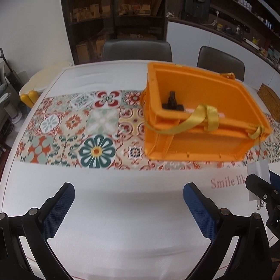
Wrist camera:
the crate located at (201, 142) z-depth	25.2cm.
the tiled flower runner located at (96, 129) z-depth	34.2cm.
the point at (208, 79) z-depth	29.3cm.
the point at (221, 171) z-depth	28.9cm.
